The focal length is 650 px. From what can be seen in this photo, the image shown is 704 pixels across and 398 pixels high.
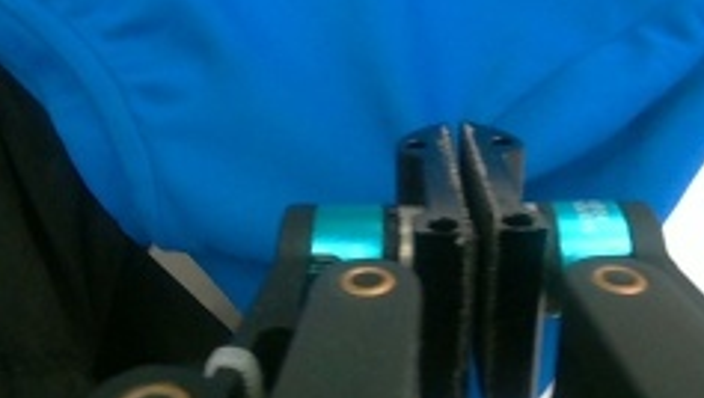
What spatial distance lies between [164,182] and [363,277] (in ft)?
0.373

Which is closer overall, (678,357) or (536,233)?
(678,357)

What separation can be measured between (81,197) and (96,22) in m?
0.193

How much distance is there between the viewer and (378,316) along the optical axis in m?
0.068

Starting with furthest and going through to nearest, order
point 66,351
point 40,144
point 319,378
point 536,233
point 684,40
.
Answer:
point 40,144 → point 66,351 → point 684,40 → point 536,233 → point 319,378

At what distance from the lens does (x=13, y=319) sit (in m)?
0.300

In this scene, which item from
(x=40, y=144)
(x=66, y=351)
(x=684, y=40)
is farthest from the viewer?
(x=40, y=144)

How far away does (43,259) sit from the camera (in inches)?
13.05

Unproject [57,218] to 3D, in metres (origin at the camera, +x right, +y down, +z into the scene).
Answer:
(-0.155, 0.010, 0.351)

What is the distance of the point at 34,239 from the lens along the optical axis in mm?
338

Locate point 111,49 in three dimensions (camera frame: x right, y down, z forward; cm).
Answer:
(-7.0, -4.4, 19.2)

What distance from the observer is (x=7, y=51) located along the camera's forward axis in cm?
19.9

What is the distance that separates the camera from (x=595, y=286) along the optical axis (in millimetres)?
71

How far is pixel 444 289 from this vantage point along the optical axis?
0.281 ft

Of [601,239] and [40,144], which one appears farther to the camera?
[40,144]

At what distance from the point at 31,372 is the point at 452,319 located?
25.9 cm

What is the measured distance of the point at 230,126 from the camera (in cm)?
17.8

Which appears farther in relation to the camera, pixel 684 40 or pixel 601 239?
pixel 684 40

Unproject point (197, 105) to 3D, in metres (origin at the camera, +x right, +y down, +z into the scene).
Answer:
(-0.042, -0.026, 0.181)

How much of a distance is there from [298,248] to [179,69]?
0.374 feet

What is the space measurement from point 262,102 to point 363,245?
0.326 ft

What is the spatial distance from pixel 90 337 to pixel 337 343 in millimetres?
301

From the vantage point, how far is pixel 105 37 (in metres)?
0.194
